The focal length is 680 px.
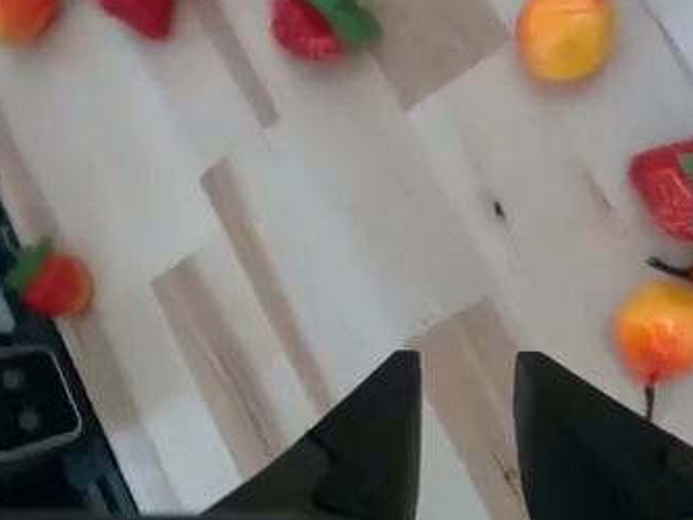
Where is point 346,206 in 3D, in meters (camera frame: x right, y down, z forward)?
(0.001, -0.020, 0.259)

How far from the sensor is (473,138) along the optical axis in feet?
0.785

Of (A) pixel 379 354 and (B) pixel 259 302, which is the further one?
(B) pixel 259 302

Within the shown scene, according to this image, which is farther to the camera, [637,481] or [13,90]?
[13,90]

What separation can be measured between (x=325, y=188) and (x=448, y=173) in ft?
0.160

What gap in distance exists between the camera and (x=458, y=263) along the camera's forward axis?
24.2cm

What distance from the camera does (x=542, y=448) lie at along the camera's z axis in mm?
87

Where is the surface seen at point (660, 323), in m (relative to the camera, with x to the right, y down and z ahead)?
(0.092, 0.019, 0.191)

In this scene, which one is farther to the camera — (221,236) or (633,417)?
(221,236)

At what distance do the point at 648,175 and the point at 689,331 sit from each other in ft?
0.158

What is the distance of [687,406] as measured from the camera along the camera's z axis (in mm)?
211

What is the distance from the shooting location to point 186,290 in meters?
0.288

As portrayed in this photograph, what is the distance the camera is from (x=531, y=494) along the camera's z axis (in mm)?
92

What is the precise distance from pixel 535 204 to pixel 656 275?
0.046 metres

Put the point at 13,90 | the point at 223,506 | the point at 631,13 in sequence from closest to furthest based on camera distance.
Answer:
the point at 223,506, the point at 631,13, the point at 13,90

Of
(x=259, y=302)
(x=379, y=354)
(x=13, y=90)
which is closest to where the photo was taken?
(x=379, y=354)

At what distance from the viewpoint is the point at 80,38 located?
310mm

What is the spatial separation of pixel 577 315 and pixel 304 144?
121mm

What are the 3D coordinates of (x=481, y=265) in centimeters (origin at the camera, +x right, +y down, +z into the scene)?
(4.9, 0.2, 23.8)

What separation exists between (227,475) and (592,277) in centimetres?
16.5

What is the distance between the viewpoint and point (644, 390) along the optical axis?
0.710 feet

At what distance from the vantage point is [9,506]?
0.283 meters

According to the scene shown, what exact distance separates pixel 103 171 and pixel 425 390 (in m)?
0.170
